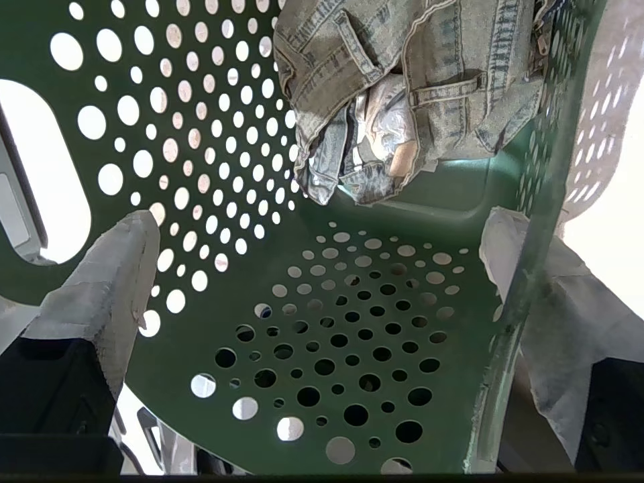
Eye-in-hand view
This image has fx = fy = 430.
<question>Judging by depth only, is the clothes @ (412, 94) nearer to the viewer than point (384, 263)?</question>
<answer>Yes</answer>
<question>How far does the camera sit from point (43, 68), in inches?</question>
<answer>Its depth is about 7.4 inches.</answer>
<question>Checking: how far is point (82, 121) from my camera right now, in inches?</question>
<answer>7.9 inches from the camera.</answer>
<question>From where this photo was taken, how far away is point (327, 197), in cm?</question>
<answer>About 45.2 centimeters from the camera.</answer>
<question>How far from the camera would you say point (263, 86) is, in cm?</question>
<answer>It's roughly 37.0 centimeters from the lens.</answer>
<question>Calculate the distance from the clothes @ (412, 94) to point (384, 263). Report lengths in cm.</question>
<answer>I get 16.1 centimeters.</answer>
